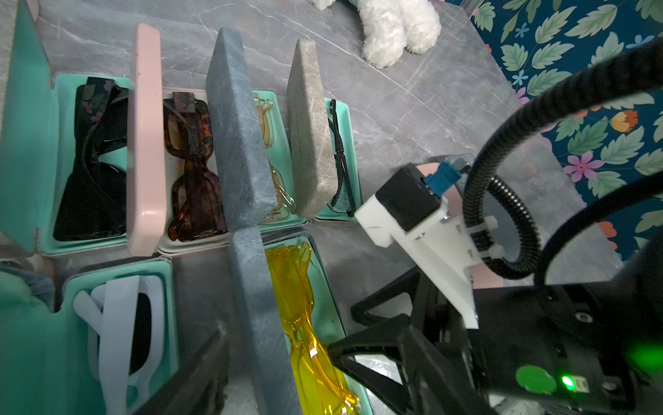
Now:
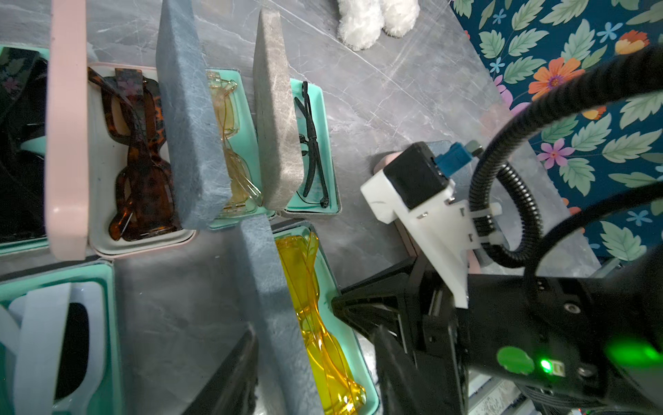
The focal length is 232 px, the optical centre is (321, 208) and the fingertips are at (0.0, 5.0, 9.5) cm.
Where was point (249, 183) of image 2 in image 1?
[284, 192]
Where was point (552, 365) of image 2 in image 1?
[574, 381]
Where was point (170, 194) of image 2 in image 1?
[215, 201]
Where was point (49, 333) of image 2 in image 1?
[123, 318]
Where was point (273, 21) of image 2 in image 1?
[309, 49]
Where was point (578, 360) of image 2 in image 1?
[601, 374]
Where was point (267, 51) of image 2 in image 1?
[305, 76]
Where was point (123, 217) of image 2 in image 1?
[179, 221]
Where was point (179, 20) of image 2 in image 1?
[233, 53]
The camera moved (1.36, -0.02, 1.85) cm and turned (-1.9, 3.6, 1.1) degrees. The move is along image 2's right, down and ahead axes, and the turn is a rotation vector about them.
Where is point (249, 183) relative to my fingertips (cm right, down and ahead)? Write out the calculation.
In image 1: (284, 192)
Lens distortion: small
Without the rotation = (284, 192) rotated by (1.9, -3.6, -1.1) degrees = (268, 185)
Disparity in x = 268 - 249 = 19 px
Pixels from centre = 268 - 321 = -53 px
Depth = (focal length * move right - pixels from centre * move ahead) / disparity = (232 * 1.36 - (-53) * 1.85) / 19 = (315.52 - (-98.05)) / 19 = 413.57 / 19 = 21.8 cm
Right of the camera ~ -6.8 cm
Down from the camera ~ -2.2 cm
Offset = (right, down, depth) - fingertips = (-6.8, -2.2, 21.8) - (0.0, 5.0, 9.5) = (-6.8, -7.2, 12.3) cm
Between the fingers? no
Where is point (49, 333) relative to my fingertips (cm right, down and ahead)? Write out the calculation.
In image 1: (123, 318)
Lens distortion: small
Without the rotation = (123, 318) rotated by (1.9, -3.6, -1.1) degrees = (102, 319)
Disparity in x = 102 - 49 = 53 px
Pixels from centre = 102 - 321 = -219 px
Depth = (focal length * move right - pixels from centre * move ahead) / disparity = (232 * 1.36 - (-219) * 1.85) / 53 = (315.52 - (-405.15)) / 53 = 720.67 / 53 = 13.6 cm
Right of the camera ~ -16.0 cm
Down from the camera ~ 6.9 cm
Offset = (right, down, depth) - fingertips = (-16.0, 6.9, 13.6) - (0.0, 5.0, 9.5) = (-16.0, 1.9, 4.1) cm
Between the fingers? no
